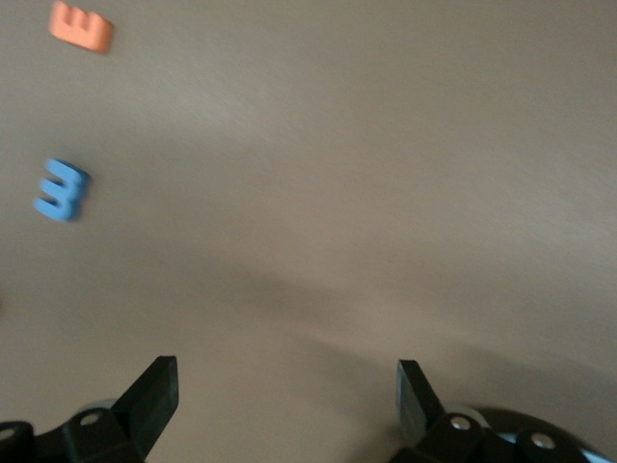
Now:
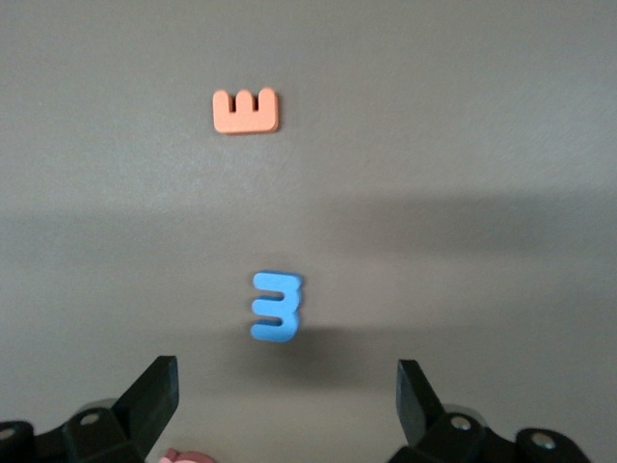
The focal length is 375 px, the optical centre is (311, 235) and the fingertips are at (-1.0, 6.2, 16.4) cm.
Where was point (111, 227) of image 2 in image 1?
out of view
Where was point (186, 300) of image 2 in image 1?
out of view
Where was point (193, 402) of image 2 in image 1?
out of view
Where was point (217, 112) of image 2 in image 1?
[53, 17]
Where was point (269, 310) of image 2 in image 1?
[48, 190]
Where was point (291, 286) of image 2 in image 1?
[72, 178]
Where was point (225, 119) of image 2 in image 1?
[57, 25]
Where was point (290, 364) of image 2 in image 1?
[59, 240]
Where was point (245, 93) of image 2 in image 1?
[78, 10]
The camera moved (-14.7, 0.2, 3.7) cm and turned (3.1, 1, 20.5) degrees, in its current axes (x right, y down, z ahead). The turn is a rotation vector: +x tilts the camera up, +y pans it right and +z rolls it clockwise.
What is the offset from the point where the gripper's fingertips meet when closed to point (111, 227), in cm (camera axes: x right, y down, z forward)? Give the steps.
Match in image 1: out of view, so can't triangulate
Depth by eye ≈ 20.7 cm
Right of the camera ≈ -11.2 cm
Down from the camera ≈ -0.5 cm
From the fingertips = (right, down, depth) − fingertips = (-11.2, -0.5, 20.7) − (-1.0, 6.2, 16.4) = (-10.2, -6.7, 4.3) cm
Between the fingers? no
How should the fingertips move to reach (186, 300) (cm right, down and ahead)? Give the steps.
Match in image 1: out of view, so can't triangulate
Depth by eye ≈ 20.8 cm
Right of the camera = (x − centre x) × depth ÷ focal length = (186 − 311) × 20.8 ÷ 375 = -6.9 cm
Down from the camera = (y − centre y) × depth ÷ focal length = (300 − 235) × 20.8 ÷ 375 = 3.6 cm
From the fingertips = (right, down, depth) − fingertips = (-6.9, 3.6, 20.8) − (-1.0, 6.2, 16.4) = (-5.9, -2.6, 4.4) cm
Between the fingers? no
